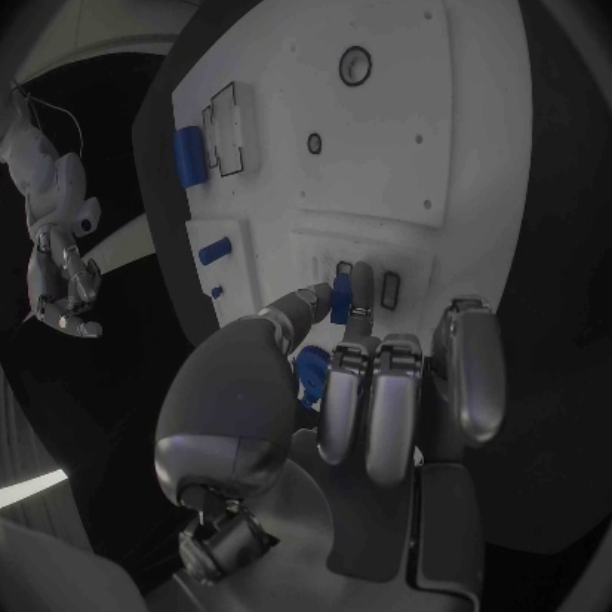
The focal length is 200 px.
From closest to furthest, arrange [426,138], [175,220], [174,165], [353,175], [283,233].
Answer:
[426,138]
[353,175]
[283,233]
[174,165]
[175,220]

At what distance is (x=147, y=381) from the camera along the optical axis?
4.285 ft

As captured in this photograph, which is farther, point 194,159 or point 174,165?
point 174,165

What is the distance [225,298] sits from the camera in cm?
29.2

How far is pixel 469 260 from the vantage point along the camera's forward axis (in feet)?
0.334

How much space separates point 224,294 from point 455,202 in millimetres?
286

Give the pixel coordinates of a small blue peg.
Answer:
(341, 294)

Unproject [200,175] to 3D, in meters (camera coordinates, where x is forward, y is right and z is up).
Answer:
(0.215, -0.131, 0.131)

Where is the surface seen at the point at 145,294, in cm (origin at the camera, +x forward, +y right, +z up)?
(126.6, -121.6, 8.4)

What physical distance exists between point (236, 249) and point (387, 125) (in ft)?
0.605

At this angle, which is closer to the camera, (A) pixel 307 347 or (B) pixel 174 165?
(A) pixel 307 347

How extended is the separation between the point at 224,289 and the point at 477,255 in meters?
0.291

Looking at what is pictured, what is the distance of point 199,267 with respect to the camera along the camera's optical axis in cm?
31.1

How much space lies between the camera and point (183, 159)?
194 millimetres

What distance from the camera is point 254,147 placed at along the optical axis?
0.528 ft

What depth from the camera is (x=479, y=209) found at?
0.087 m

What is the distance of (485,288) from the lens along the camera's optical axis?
0.100 metres

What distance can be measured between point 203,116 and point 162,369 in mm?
1756
